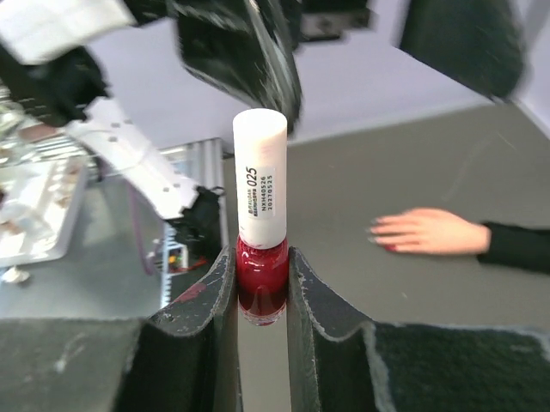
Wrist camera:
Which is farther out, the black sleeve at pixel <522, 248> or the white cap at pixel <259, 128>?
the black sleeve
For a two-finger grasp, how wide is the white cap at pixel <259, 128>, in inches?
0.6in
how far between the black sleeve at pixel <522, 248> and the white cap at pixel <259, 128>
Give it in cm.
60.0cm
